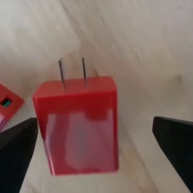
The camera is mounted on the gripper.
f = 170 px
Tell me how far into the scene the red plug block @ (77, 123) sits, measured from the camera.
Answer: about 10cm
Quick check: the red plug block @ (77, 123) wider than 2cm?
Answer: yes
